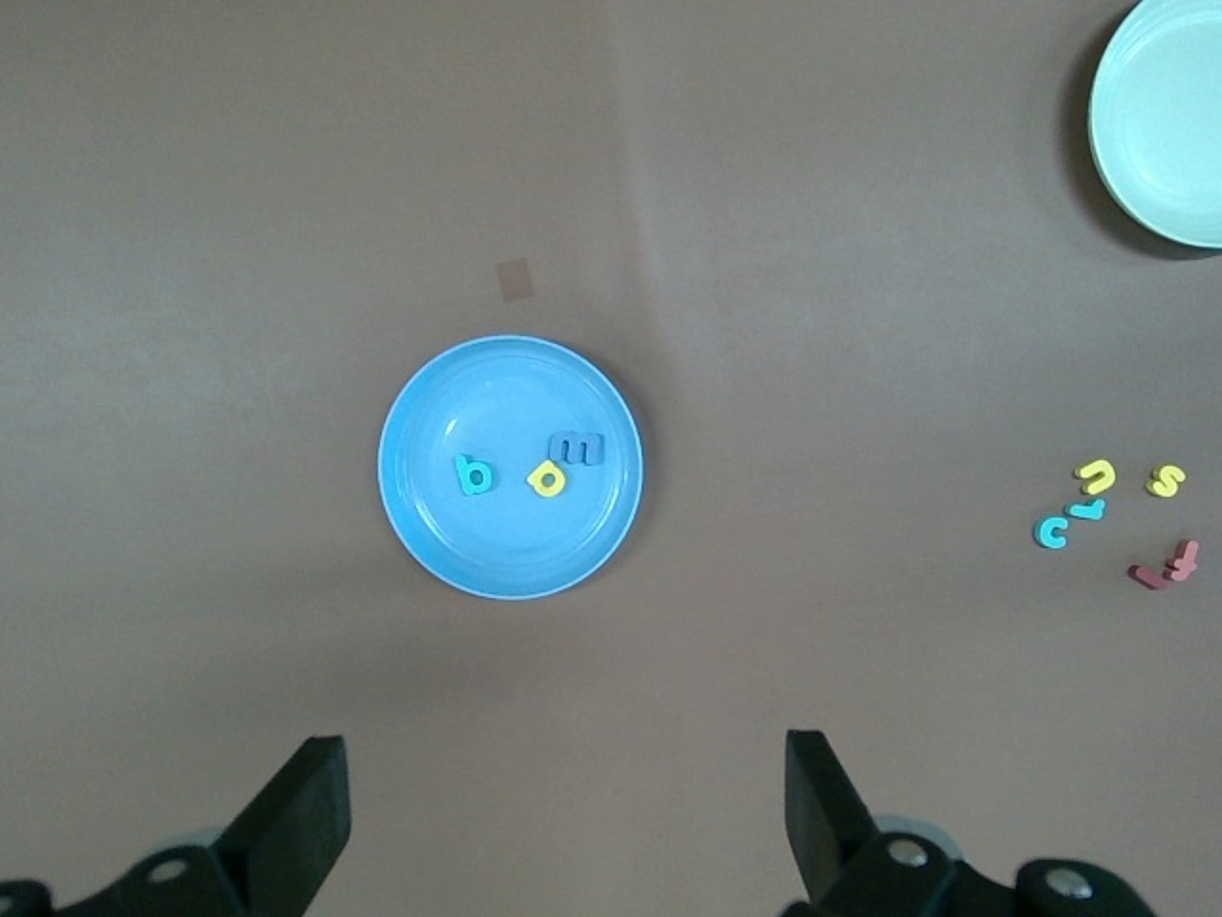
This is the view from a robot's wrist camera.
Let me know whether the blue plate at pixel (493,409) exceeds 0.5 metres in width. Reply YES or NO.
NO
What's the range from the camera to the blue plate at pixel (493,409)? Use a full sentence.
Measured from the camera, the blue plate at pixel (493,409) is 0.568 metres away.
